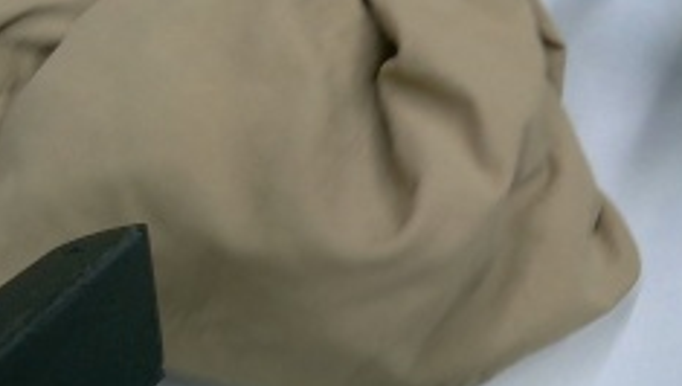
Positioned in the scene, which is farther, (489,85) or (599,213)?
(599,213)

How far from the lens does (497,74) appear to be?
0.610 ft

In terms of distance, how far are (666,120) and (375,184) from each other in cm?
20.9

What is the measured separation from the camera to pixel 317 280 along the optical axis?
16.0cm

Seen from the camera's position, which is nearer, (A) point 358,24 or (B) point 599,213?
(A) point 358,24

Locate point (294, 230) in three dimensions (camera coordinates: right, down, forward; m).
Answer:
(-0.011, 0.009, 0.158)

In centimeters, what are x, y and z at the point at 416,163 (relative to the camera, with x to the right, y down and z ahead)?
(2.1, -0.8, 17.0)

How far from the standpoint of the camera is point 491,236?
180mm

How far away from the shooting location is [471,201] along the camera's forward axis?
165 mm

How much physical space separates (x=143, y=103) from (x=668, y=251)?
22.1 centimetres

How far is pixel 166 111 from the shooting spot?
16.5cm

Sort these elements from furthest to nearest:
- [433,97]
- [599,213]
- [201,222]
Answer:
[599,213], [433,97], [201,222]

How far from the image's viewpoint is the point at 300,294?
0.162 m

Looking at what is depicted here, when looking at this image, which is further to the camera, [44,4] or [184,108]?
[44,4]

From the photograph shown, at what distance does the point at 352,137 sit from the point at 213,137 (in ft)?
0.122

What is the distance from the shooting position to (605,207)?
24.1 centimetres

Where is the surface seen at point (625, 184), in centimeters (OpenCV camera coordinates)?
(13.3, -0.4, 28.2)

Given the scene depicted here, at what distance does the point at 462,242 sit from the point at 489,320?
0.145 feet

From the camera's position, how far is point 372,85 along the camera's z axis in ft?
0.616

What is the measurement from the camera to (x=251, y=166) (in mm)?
162

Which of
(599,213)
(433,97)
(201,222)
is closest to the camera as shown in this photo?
(201,222)

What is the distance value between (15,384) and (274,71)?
120 millimetres
